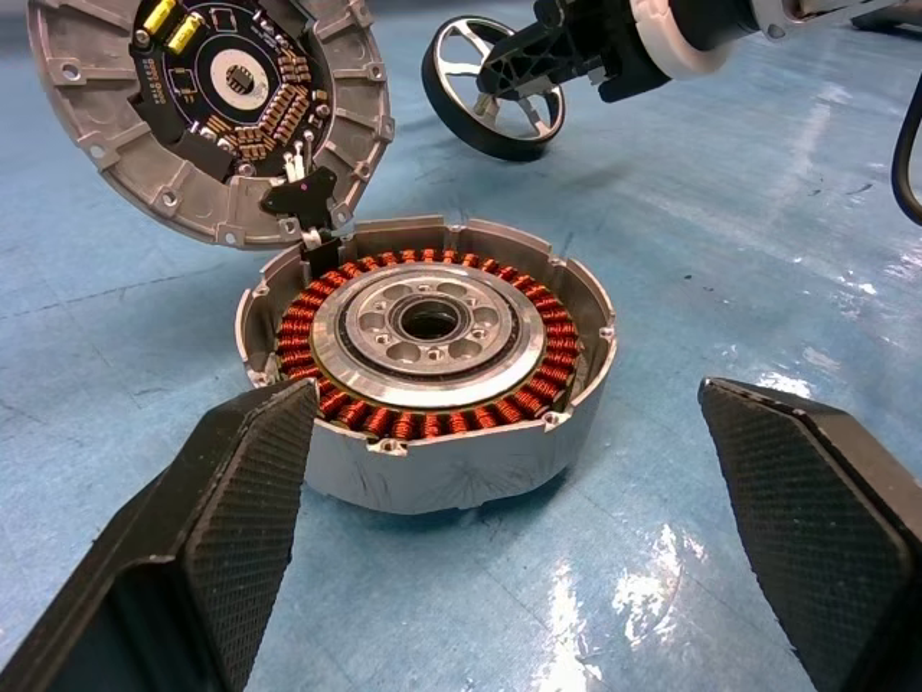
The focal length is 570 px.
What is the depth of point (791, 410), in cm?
7.8
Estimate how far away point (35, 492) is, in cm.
13.6
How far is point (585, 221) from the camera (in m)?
0.260
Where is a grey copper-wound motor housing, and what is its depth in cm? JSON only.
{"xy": [455, 345], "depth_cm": 14.4}
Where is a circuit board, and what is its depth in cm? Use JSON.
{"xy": [235, 100], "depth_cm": 15.7}
